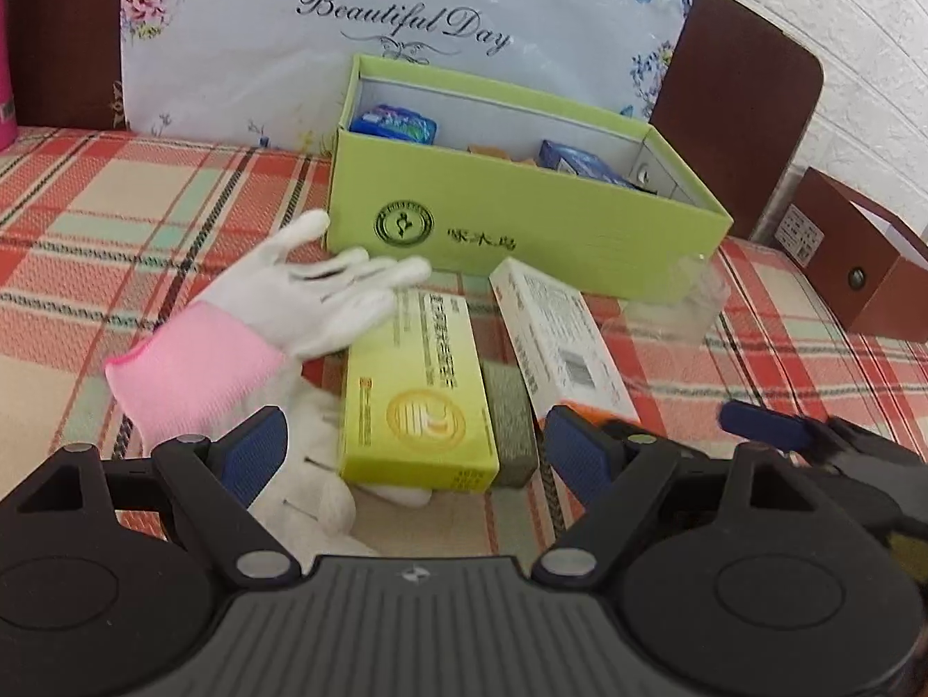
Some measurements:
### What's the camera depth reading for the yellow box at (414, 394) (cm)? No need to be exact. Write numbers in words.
twenty-three centimetres

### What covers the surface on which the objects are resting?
A red plaid cloth

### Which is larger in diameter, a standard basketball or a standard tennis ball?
A standard basketball is larger in diameter than a standard tennis ball.

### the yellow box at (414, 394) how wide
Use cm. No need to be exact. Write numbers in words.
seven centimetres

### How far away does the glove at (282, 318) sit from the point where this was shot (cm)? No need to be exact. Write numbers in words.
twenty-six centimetres

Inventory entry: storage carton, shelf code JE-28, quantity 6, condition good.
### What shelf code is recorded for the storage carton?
JE-28

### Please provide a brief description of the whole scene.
A white glove with a pink cuff lies beside a yellow box, a grey block and a white box with an orange end on a plaid cloth. Behind them stands an open light green box containing several small items, with a floral printed sheet in the background. Dark gripper parts are visible in the foreground.

